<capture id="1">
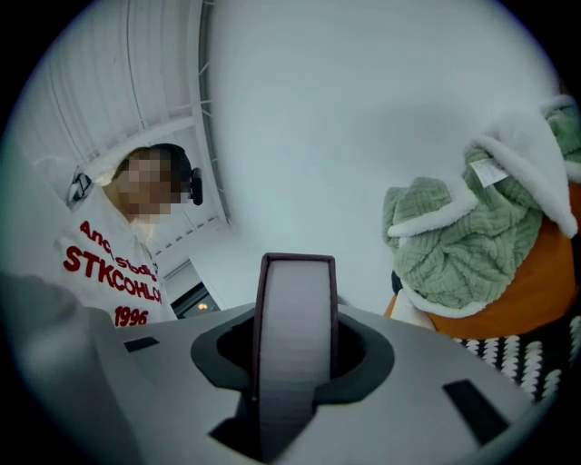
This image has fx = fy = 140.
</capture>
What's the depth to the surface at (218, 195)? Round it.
approx. 203 centimetres
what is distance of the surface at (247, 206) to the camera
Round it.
approx. 163 centimetres
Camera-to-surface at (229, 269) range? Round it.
approx. 227 centimetres
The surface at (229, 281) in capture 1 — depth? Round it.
approx. 217 centimetres
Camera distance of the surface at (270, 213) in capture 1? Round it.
approx. 128 centimetres
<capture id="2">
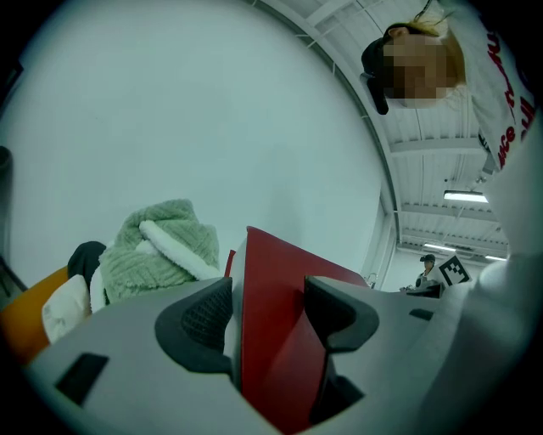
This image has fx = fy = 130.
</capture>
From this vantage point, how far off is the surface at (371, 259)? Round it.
approx. 234 centimetres
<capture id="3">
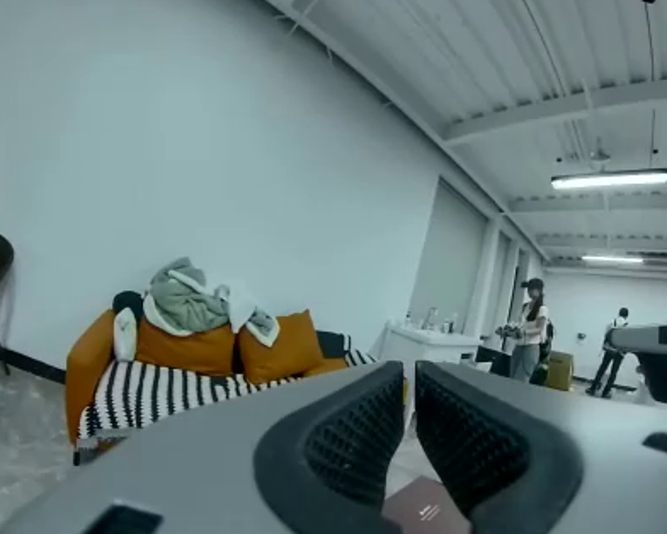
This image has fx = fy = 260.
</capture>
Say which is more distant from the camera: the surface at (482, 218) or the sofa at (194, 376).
the surface at (482, 218)
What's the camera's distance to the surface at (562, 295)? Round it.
approx. 396 centimetres
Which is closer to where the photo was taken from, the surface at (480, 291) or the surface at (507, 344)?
the surface at (480, 291)
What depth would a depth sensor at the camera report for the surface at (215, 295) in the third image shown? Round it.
approx. 146 centimetres
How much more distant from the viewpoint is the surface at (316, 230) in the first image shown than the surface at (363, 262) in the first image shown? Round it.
approx. 17 centimetres
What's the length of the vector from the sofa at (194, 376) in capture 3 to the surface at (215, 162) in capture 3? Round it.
approx. 122 centimetres
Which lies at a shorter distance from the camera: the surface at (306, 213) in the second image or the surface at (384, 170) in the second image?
the surface at (306, 213) in the second image
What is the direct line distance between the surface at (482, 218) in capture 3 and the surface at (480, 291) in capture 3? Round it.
approx. 119 centimetres
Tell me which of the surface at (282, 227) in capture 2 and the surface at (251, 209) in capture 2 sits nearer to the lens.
the surface at (251, 209) in capture 2
